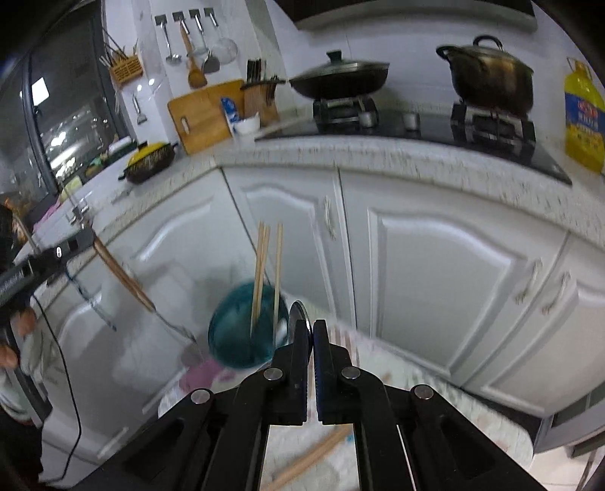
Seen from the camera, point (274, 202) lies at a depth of 24.7 inches.
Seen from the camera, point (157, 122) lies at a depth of 32.2 inches.
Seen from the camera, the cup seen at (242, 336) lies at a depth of 13.0 inches.
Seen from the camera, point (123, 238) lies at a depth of 20.0 inches.
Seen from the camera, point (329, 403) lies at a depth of 2.7 inches.
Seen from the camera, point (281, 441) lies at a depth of 10.6 inches.
